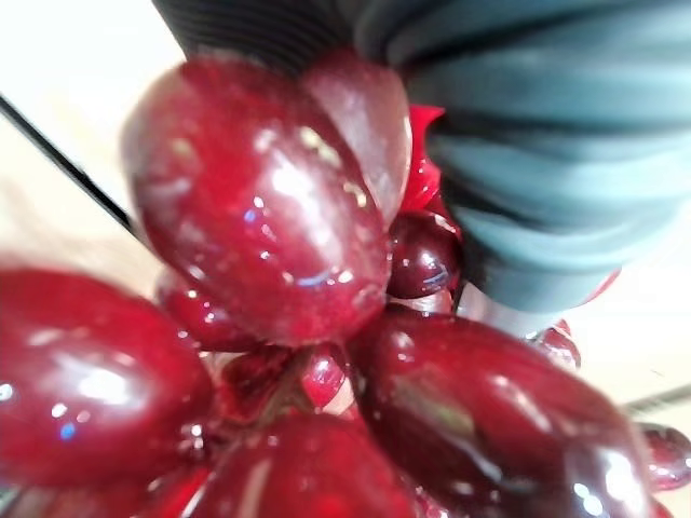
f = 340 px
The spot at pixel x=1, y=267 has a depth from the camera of 0.070 metres.
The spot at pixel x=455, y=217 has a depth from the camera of 0.069 metres.
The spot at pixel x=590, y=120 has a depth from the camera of 0.044 metres.
